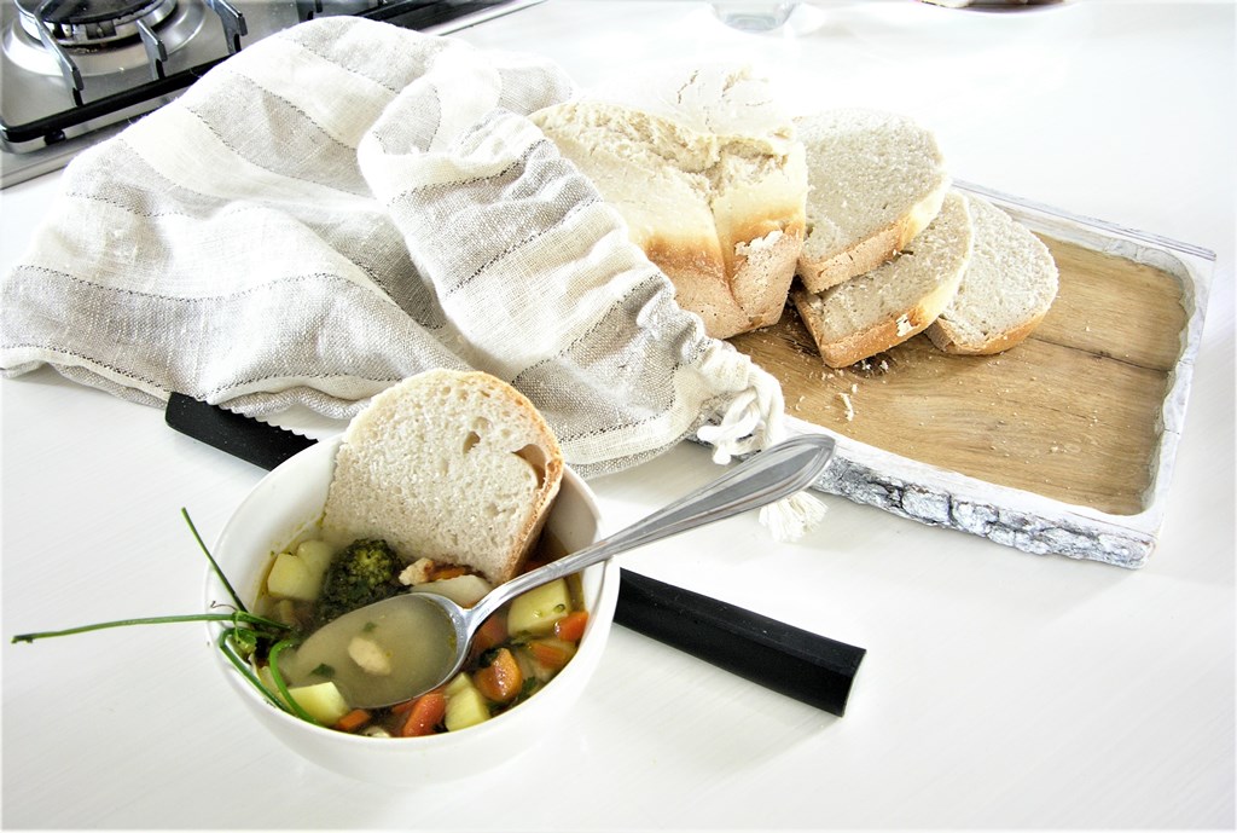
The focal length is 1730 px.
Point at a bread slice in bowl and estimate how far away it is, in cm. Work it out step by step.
Pixel: (447, 472)
Opposite edges: (336, 469), (561, 476)
Size in the image = sqrt((561 - 336)^2 + (476 - 469)^2) = 225 px
Real size ≈ 7.6 cm
Distance = focal length * real size / size in the image = 1730 * 7.6 / 225 = 58.4 cm
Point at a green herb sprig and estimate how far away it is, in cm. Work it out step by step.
Pixel: (228, 638)
Opposite edges: (13, 636), (296, 643)
Size in the image = sqrt((296 - 13)^2 + (643 - 636)^2) = 283 px
Real size ≈ 8.9 cm
Distance = focal length * real size / size in the image = 1730 * 8.9 / 283 = 54.4 cm
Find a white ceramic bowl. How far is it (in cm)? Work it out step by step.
Pixel: (429, 752)
Opposite edges: (214, 556), (574, 700)
Size in the image = sqrt((574 - 214)^2 + (700 - 556)^2) = 388 px
Real size ≈ 12.2 cm
Distance = focal length * real size / size in the image = 1730 * 12.2 / 388 = 54.4 cm
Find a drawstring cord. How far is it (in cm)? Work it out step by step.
Pixel: (756, 435)
Opposite edges: (737, 395), (800, 537)
Size in the image = sqrt((800 - 737)^2 + (537 - 395)^2) = 155 px
Real size ≈ 5.9 cm
Distance = focal length * real size / size in the image = 1730 * 5.9 / 155 = 65.9 cm
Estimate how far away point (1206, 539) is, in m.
0.670
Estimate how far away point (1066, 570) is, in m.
0.651
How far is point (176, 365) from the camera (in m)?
0.708
